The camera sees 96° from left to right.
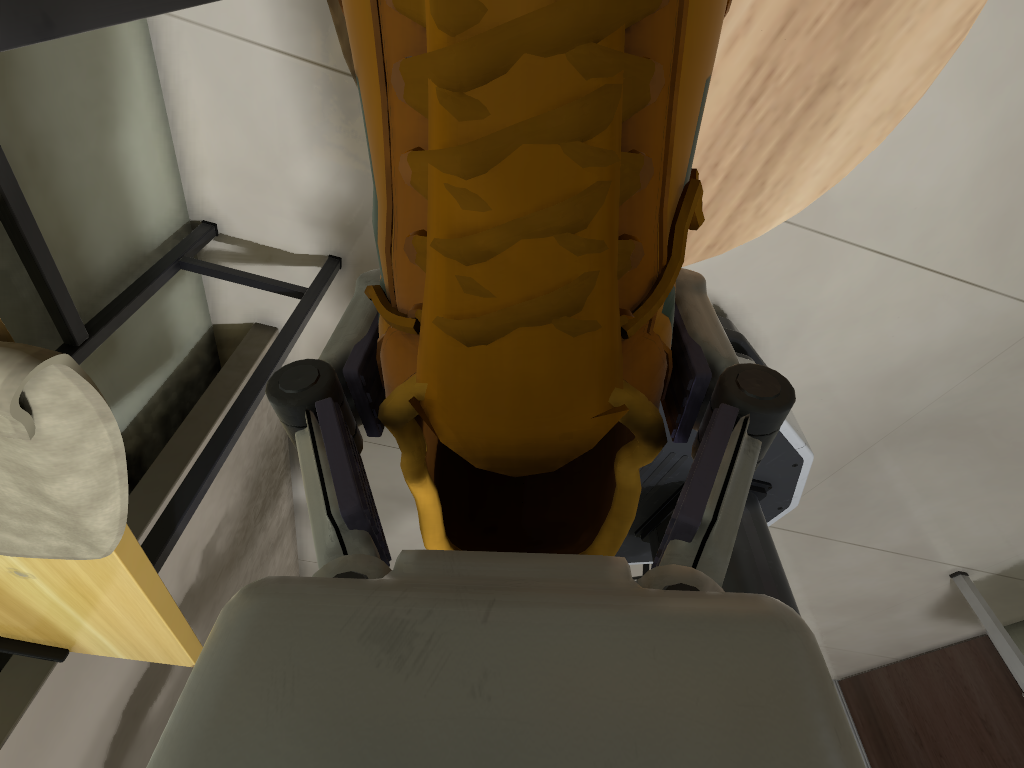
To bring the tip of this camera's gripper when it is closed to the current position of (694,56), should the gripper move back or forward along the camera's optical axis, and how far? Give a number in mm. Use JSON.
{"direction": "back", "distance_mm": 61}

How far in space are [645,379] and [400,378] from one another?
0.047 m

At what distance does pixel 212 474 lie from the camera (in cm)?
49.9

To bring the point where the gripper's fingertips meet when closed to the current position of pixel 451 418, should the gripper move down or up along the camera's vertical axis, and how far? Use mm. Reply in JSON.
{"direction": "down", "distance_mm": 25}

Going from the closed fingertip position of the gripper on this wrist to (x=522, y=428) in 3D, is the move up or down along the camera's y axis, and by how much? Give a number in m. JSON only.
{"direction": "down", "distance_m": 0.026}

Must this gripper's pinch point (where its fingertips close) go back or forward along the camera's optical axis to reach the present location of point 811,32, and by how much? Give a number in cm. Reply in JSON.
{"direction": "forward", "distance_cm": 7.5}

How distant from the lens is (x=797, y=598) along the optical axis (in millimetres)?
1711

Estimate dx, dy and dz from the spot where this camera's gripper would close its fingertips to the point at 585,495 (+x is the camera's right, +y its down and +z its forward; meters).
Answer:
(0.022, 0.058, 0.032)

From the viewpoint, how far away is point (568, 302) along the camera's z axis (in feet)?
0.239

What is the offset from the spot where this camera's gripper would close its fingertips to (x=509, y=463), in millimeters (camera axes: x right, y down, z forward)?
(-5, 32, -52)

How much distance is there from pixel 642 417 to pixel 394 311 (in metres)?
0.051

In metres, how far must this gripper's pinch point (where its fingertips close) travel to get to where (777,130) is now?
0.200

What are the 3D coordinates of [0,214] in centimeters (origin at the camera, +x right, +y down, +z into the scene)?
(-47.6, -15.8, 43.3)

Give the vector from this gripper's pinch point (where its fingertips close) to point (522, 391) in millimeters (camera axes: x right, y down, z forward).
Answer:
(-3, 20, -56)

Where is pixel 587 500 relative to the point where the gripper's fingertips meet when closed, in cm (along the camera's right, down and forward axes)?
(2.2, 6.0, 3.0)

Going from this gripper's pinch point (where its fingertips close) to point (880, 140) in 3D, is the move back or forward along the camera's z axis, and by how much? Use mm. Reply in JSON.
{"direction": "forward", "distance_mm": 102}

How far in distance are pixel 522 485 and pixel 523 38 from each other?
14.7cm

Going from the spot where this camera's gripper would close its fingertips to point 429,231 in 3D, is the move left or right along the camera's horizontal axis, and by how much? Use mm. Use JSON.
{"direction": "left", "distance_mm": 18}

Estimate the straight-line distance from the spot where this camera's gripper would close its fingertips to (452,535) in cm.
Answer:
7.2

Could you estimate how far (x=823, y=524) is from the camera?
1.342m
